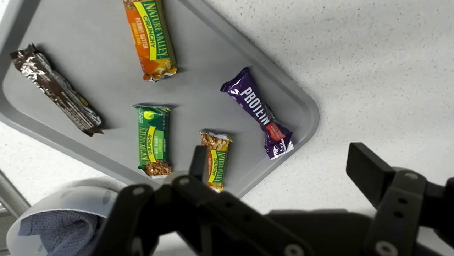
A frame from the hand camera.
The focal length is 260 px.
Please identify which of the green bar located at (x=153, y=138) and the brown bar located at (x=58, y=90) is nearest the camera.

the brown bar

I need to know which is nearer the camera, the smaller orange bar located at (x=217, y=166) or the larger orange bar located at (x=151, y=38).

the larger orange bar

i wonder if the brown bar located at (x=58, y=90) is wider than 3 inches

no

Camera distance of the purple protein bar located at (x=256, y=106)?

14 inches

